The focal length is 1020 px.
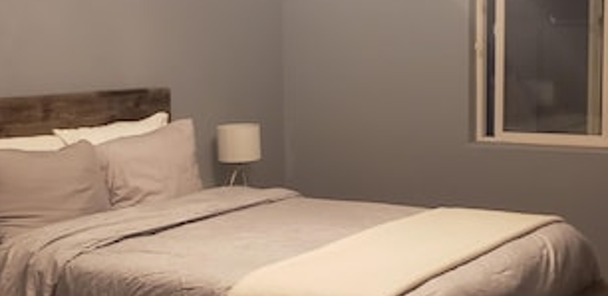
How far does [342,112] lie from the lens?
5596 millimetres

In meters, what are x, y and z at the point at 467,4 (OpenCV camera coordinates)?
(0.81, -0.71, 5.15)

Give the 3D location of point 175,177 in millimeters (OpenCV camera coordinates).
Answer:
(-541, 126, 4294)

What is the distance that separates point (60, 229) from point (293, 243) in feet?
2.59

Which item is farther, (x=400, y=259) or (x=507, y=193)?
(x=507, y=193)

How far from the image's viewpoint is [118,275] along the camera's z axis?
10.0 ft

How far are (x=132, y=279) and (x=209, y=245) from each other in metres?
0.39

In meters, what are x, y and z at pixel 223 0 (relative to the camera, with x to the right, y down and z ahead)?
(-0.42, -0.76, 5.29)

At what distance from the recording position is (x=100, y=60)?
14.9 ft

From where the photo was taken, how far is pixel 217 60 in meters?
5.28

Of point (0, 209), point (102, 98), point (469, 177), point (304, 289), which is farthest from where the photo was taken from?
point (469, 177)

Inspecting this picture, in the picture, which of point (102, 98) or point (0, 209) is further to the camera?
point (102, 98)

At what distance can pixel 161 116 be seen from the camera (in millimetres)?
4658

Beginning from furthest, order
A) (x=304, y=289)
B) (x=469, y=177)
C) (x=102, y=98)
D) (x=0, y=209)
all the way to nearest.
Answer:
(x=469, y=177), (x=102, y=98), (x=0, y=209), (x=304, y=289)

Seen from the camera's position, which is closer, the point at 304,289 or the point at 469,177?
the point at 304,289

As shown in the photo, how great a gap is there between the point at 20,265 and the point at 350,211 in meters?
1.36

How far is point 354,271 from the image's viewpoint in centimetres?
288

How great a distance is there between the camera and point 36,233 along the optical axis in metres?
3.38

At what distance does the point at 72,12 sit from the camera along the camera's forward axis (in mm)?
4375

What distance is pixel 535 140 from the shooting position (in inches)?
201

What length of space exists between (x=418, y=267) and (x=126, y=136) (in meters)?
1.75

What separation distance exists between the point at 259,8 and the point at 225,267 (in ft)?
9.11

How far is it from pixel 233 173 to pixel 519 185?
4.73ft
